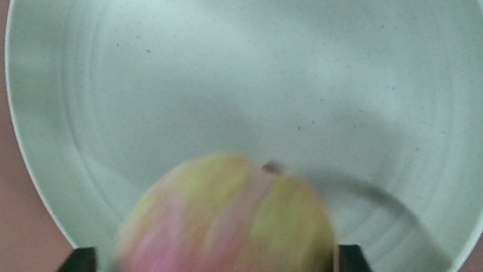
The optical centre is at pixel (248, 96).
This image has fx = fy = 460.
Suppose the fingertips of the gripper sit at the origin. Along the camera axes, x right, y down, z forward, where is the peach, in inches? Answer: (0.2, -0.4, -1.2)
